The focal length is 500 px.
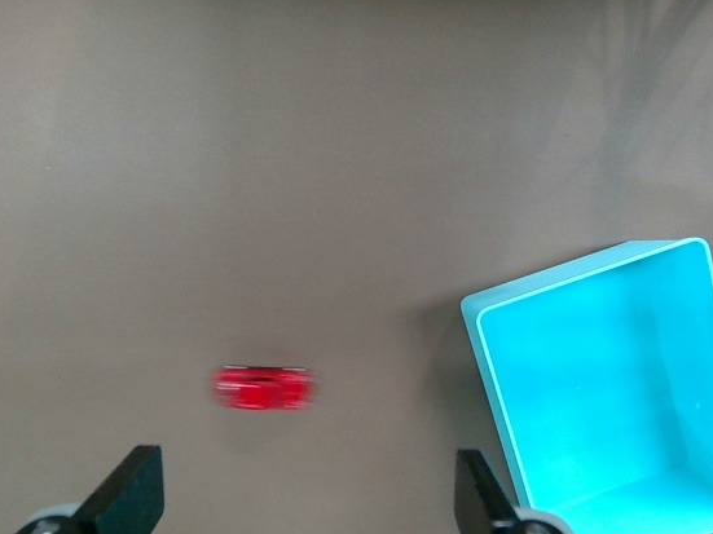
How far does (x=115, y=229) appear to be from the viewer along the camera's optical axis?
55.2cm

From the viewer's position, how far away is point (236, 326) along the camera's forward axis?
0.57m

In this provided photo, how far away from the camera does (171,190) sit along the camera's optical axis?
0.55 m

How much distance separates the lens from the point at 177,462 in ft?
1.95

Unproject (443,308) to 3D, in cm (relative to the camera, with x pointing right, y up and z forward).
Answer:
(10.1, -4.9, 58.7)

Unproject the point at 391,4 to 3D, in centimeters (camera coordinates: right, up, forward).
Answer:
(3.7, 28.0, 53.7)

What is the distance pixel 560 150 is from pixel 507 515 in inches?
20.91

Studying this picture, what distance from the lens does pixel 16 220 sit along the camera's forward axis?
0.54m

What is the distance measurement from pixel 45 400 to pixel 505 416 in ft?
1.71

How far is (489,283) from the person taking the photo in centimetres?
58.6

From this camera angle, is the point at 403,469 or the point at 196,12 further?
the point at 403,469

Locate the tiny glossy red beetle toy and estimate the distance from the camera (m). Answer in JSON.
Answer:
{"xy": [264, 387], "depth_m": 0.564}

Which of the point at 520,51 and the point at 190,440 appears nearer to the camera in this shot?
the point at 520,51

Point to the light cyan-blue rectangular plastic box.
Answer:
[506, 393]

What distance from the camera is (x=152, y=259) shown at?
1.832 ft

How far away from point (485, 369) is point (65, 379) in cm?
48.0

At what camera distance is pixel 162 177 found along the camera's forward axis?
21.55 inches

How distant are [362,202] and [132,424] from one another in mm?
378

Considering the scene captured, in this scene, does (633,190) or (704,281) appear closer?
(704,281)
